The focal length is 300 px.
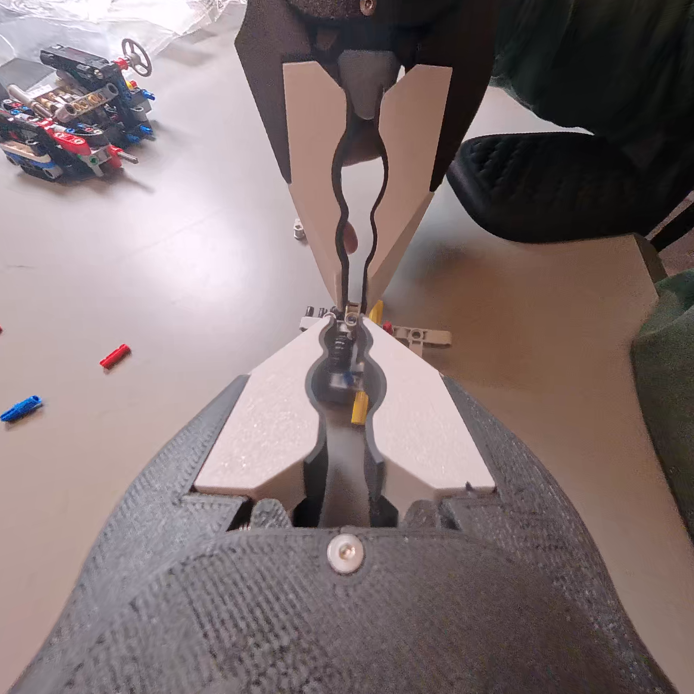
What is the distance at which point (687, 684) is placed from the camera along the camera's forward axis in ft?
0.404

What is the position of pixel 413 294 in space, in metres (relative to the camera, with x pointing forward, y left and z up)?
(0.209, -0.046, 0.037)

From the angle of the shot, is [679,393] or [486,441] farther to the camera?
[679,393]

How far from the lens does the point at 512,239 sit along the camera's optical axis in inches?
9.55

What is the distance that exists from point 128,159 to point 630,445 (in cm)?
38.2

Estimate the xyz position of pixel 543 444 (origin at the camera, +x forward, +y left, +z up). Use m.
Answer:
(0.166, -0.109, -0.054)

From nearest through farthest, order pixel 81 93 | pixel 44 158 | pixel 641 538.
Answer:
pixel 641 538 → pixel 44 158 → pixel 81 93

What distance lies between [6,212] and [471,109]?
0.300m

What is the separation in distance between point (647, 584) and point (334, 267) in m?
0.208

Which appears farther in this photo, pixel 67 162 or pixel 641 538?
pixel 67 162

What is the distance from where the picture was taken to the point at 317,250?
14.4 cm

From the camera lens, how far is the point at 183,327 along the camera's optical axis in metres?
0.181

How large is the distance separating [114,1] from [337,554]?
51.7 centimetres

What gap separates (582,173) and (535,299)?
5.61 inches

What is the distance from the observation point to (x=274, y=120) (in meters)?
0.122

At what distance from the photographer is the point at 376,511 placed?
0.143m

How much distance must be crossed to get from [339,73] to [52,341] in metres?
0.203

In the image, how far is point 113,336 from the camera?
0.174 m

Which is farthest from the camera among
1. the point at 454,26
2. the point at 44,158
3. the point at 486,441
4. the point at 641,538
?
the point at 44,158

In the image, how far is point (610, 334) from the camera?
207 mm

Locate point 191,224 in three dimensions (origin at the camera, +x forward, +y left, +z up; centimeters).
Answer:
(22.2, 11.4, 9.0)

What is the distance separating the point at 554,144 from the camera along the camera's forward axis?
280 millimetres

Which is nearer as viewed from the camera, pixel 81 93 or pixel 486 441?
pixel 486 441
